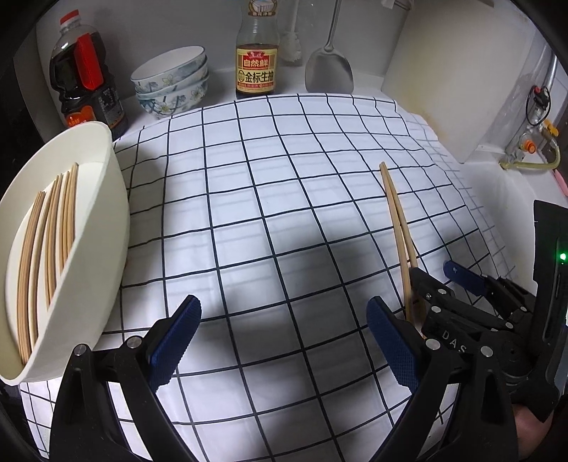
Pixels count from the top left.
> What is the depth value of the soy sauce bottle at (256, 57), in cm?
Roughly 22.9 cm
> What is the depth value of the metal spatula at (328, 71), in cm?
Roughly 27.7 cm
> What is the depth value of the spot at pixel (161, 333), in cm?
Roughly 7.3 cm
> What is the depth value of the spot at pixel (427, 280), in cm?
Roughly 14.9 cm
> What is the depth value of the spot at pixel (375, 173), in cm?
Roughly 24.2 cm
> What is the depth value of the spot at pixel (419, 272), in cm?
Roughly 16.4 cm
